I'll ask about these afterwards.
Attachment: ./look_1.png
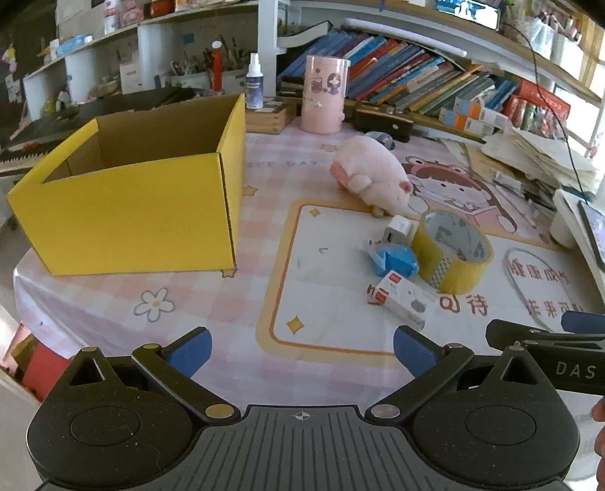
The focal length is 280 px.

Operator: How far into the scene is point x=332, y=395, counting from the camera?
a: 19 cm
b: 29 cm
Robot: a
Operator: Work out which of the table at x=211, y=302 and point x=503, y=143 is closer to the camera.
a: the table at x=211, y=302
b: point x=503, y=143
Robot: a
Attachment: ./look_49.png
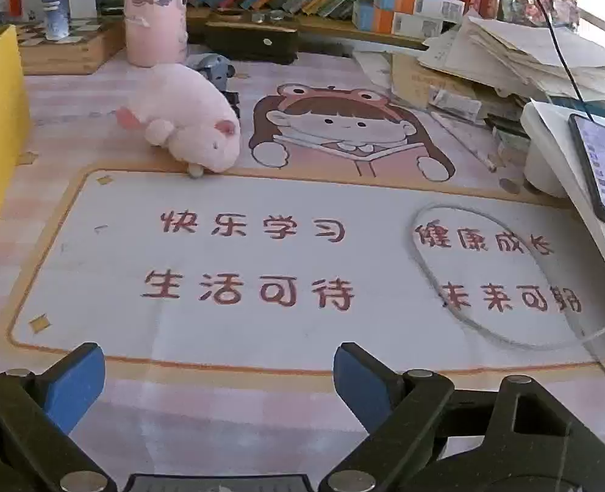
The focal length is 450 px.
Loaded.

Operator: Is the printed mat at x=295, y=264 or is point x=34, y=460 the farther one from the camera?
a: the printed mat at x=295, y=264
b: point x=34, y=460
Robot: a
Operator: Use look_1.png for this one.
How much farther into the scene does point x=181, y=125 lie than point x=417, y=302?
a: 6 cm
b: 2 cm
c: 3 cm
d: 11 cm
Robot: d
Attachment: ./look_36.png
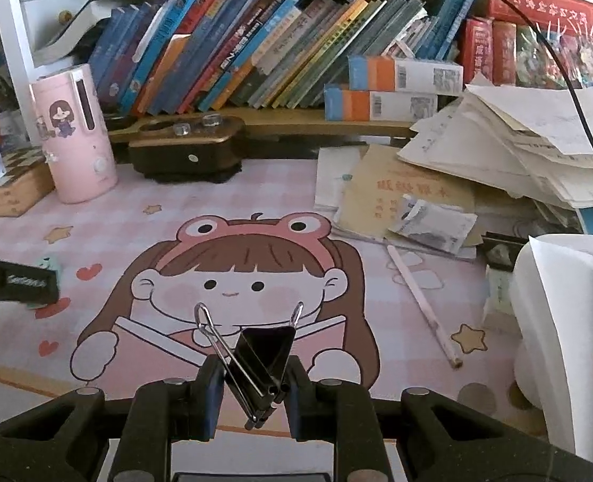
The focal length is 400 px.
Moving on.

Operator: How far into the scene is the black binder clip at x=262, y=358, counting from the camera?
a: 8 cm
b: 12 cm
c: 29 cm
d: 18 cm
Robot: b
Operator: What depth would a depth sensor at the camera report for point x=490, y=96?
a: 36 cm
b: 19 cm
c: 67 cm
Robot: a
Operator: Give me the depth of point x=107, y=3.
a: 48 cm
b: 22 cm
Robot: a
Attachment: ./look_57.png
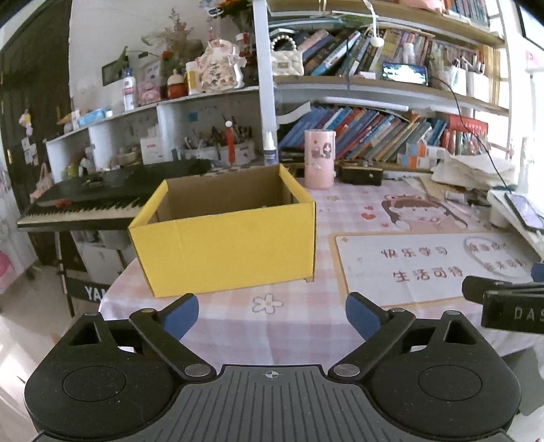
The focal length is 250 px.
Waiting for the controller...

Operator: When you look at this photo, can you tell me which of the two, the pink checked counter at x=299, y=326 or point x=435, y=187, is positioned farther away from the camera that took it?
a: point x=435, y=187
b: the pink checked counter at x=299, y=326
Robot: a
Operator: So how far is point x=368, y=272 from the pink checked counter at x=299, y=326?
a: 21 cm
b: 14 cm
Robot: b
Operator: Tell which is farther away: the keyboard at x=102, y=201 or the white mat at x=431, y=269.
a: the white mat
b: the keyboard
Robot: b
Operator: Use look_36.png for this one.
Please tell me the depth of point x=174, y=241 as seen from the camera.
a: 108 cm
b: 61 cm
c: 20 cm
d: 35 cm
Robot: d
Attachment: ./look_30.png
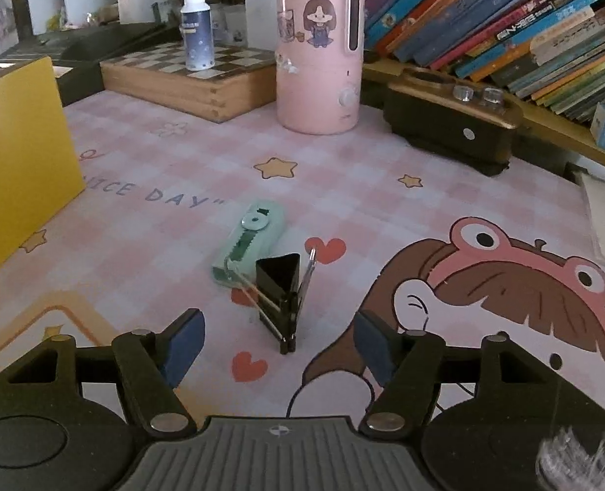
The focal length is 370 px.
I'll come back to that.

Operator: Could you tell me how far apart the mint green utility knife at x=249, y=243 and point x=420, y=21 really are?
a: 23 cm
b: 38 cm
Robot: b
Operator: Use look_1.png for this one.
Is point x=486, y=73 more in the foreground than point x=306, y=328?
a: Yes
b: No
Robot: b
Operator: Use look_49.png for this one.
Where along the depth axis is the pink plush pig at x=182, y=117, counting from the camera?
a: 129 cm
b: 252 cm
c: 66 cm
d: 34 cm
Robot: d
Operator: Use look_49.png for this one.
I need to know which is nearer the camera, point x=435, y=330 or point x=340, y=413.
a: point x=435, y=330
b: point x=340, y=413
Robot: b
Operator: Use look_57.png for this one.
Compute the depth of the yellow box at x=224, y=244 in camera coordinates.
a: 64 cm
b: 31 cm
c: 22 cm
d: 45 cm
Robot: b
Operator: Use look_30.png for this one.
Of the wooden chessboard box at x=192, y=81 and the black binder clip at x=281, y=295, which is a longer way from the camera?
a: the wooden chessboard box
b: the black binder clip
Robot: a
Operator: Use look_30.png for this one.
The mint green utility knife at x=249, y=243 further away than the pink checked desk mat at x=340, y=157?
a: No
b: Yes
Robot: a
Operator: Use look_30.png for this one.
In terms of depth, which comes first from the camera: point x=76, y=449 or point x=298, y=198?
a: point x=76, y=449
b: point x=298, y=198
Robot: a
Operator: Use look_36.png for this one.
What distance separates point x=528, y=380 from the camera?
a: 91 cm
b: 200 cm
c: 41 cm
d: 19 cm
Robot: d
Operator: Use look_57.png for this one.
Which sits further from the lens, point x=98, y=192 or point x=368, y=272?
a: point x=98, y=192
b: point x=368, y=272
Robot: a
